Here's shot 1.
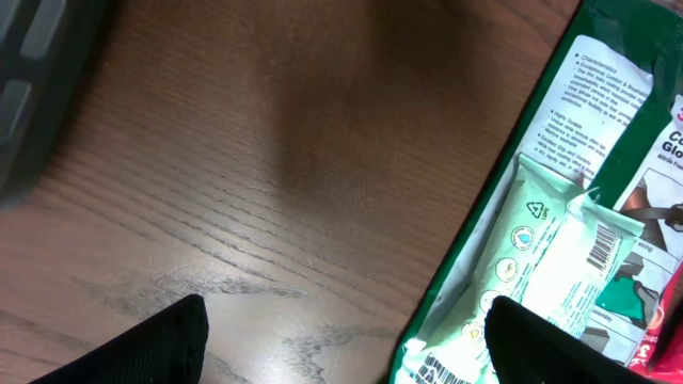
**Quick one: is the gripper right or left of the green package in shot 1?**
left

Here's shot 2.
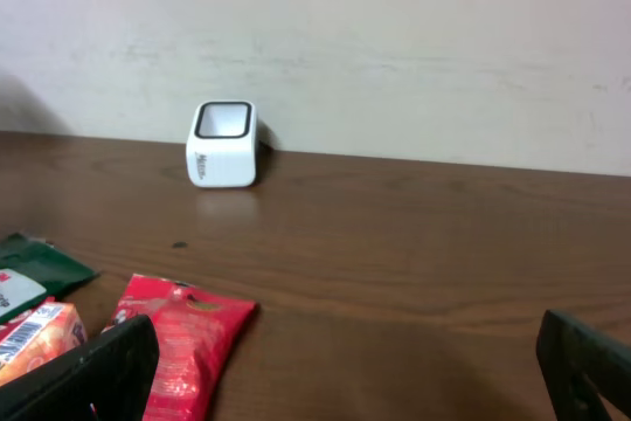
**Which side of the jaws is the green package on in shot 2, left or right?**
left

